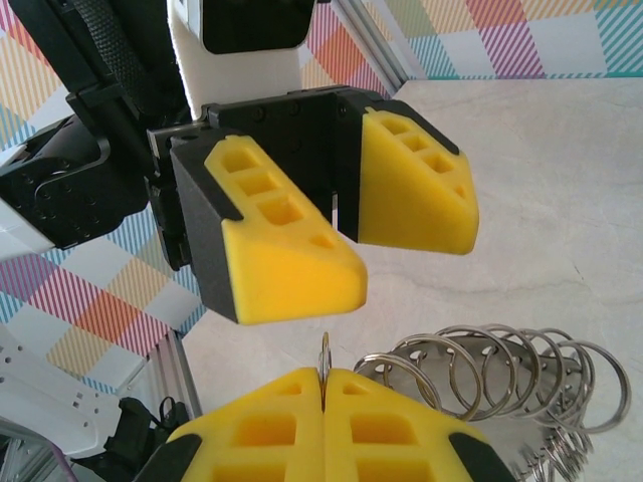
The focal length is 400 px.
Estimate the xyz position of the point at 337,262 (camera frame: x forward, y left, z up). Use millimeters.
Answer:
(96, -5, -5)

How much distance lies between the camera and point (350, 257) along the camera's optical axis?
9.8cm

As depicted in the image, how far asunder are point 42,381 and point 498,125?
65.1cm

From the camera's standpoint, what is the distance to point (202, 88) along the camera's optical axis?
0.147 meters

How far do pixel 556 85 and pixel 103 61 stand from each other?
1.882 feet

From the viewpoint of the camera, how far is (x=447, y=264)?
478mm

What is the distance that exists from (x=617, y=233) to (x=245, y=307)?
40.6cm

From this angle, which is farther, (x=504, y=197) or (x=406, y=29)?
(x=406, y=29)

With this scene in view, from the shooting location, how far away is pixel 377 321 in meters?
0.495

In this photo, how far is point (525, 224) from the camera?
1.448 feet

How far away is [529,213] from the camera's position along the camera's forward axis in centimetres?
44.6

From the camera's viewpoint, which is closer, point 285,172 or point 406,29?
point 285,172

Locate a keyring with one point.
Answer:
[502, 372]

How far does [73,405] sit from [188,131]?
432 millimetres

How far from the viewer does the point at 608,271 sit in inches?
14.10

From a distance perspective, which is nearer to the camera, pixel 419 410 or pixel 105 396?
pixel 419 410

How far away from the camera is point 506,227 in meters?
0.455

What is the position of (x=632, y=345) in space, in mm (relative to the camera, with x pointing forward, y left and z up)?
(314, -254, -83)
